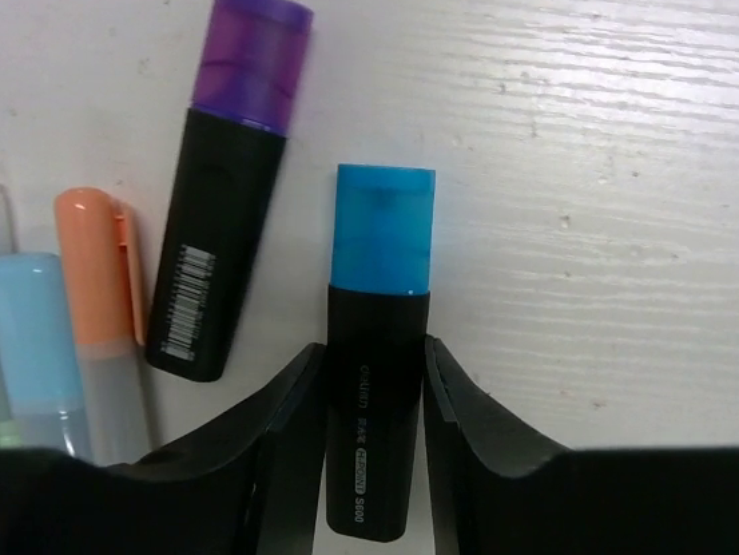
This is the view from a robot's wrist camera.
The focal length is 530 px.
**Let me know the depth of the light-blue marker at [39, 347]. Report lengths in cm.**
The depth is 15.1 cm.

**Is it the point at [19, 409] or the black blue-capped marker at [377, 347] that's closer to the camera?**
It's the black blue-capped marker at [377, 347].

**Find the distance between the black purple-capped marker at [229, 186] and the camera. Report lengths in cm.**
Somewhere near 13.6 cm.

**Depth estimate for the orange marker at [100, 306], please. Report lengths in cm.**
Maybe 14.5 cm.

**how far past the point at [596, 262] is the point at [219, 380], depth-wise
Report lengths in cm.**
2.3 cm, approximately.

